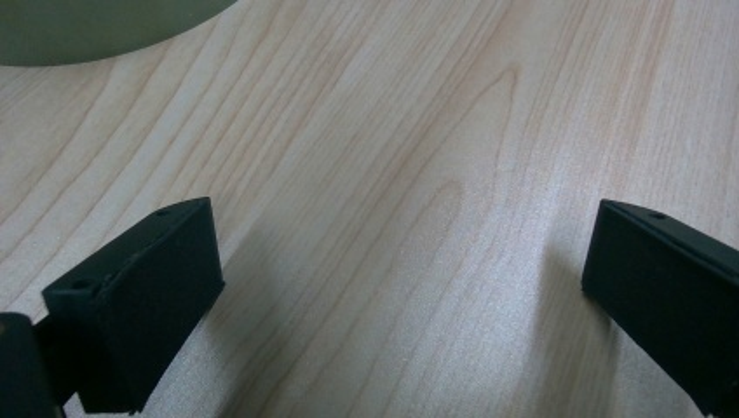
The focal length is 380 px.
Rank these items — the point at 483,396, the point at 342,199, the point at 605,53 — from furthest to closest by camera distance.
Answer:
the point at 605,53, the point at 342,199, the point at 483,396

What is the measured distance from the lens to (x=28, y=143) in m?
0.11

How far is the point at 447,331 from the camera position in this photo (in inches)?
3.56

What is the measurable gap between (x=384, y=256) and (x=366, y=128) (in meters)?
0.04

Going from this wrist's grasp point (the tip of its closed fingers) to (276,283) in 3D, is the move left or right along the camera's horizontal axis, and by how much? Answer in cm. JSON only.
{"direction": "left", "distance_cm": 3.4}

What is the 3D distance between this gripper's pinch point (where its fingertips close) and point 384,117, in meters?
0.04

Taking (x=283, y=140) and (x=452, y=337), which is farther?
(x=283, y=140)

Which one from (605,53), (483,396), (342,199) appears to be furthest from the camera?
(605,53)

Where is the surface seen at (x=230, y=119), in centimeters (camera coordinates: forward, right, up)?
(11.7, -4.2, 2.8)

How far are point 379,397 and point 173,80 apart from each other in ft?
0.37

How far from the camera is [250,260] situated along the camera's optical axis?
9.8cm

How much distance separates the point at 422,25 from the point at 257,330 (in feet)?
0.37

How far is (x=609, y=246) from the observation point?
0.08 m

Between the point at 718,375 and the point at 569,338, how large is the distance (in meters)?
0.03

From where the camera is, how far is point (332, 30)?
0.434 feet

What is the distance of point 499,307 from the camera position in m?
0.09

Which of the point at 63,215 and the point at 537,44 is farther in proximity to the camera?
the point at 537,44

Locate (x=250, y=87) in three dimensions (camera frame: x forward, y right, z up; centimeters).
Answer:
(12.2, -3.8, 3.9)

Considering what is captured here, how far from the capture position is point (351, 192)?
10.6cm

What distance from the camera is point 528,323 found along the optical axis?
0.09 m

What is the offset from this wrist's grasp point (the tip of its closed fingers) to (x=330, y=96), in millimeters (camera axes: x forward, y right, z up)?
(7, -23, 42)

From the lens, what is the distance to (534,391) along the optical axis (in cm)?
8.5

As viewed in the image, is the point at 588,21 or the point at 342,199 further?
the point at 588,21

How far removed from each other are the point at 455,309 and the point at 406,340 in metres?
0.01

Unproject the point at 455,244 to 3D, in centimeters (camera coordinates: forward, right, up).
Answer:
(10.0, 2.3, -1.0)

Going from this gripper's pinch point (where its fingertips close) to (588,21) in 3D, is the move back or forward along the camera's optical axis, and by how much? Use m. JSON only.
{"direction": "forward", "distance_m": 0.022}
